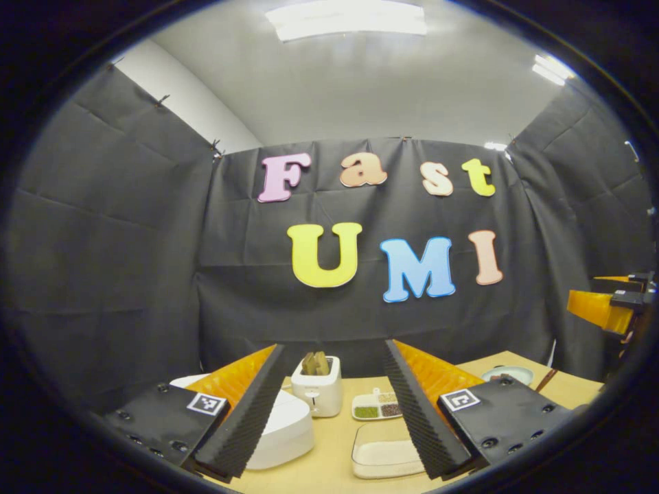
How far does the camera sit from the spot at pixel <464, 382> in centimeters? 7.3 cm
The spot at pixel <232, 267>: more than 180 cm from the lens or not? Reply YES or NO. NO
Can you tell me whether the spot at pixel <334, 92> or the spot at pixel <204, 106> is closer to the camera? the spot at pixel <204, 106>
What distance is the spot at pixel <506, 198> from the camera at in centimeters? 78.7 cm
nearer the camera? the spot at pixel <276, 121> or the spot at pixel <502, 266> the spot at pixel <502, 266>
